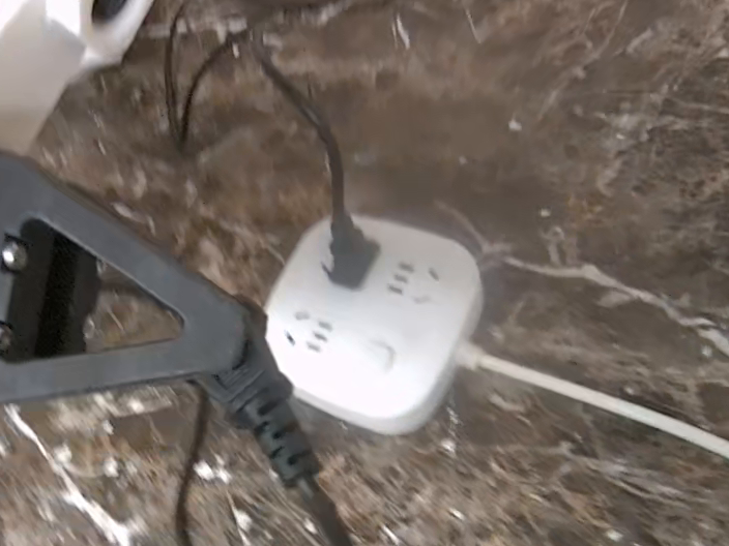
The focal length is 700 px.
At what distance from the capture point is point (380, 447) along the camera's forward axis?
1.244 ft

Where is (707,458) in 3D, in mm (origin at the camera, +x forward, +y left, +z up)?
(356, -135, -76)

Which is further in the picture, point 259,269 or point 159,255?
point 259,269

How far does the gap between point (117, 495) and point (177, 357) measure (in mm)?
264

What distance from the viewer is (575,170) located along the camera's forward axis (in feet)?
1.417

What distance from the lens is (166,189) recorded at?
489mm

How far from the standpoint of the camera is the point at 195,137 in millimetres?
504

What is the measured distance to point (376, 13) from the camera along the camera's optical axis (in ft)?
1.692

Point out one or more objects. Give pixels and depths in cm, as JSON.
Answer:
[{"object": "black plug", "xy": [266, 412], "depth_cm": 17.7}, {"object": "white socket block", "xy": [374, 323], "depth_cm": 37.8}]

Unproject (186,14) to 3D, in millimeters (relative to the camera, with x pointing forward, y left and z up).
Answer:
(565, 143, 194)

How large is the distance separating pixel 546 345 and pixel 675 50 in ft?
0.552

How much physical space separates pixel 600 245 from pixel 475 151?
3.31 inches

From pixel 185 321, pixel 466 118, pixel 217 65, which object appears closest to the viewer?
pixel 185 321

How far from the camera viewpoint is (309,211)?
1.493 ft

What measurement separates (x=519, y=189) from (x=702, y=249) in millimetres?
85

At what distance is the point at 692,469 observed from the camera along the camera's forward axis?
0.355 metres

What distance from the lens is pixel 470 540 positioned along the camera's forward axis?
0.353 m

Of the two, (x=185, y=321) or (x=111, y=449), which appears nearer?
(x=185, y=321)
